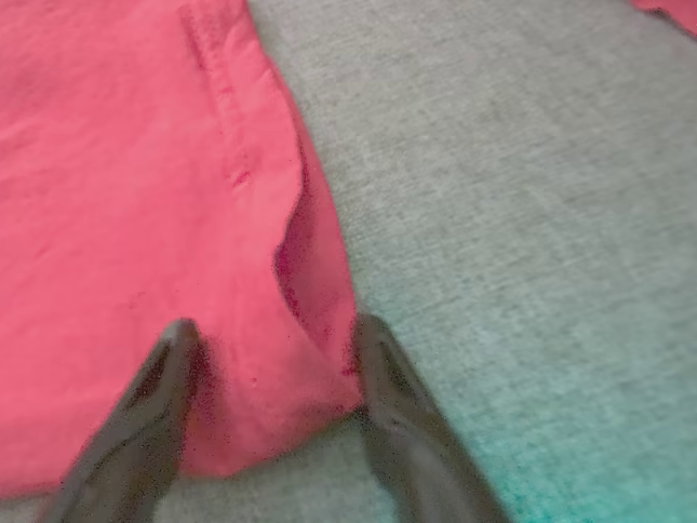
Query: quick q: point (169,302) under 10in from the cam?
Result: Yes
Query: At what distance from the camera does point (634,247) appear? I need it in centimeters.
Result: I'd estimate 10.2cm.
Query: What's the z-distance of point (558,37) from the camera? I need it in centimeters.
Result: Maybe 13.9cm.
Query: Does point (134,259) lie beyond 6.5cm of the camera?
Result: Yes
